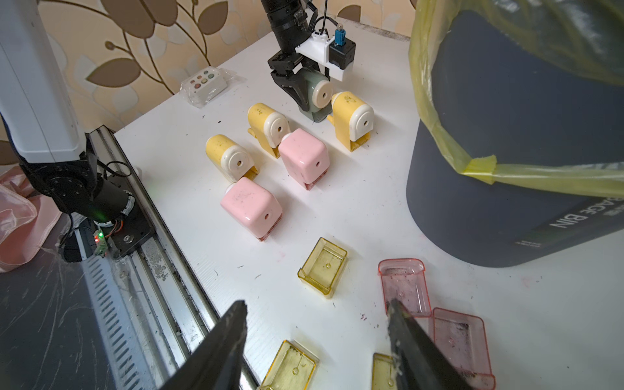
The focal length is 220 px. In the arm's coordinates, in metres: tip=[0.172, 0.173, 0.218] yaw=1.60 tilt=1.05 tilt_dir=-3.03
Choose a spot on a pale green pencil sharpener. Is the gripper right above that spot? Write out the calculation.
Pale green pencil sharpener: at (318, 96)
Going straight down, the gripper lands at: (343, 335)
Gap right in the image ≈ -0.024 m
Gap up in the image ≈ 0.356 m
Image right, in the arm's axes = (cos(yaw), sin(yaw)) = (cos(1.60), sin(1.60)) = (-0.029, 1.000)
Image up, in the arm's axes = (-sin(yaw), cos(yaw)) = (-1.000, -0.029)
Move = gap right · image right + gap up · image up = -0.024 · (-0.029, 1.000) + 0.356 · (-1.000, -0.029) = (-0.355, -0.034) m
Target = tip + move = (0.172, 0.173) + (-0.355, -0.034) = (-0.183, 0.139) m
Length of the move = √((-0.355)² + (-0.034)²) = 0.357 m
Lined up (within 0.02 m)? 0.357 ≥ 0.02, so no
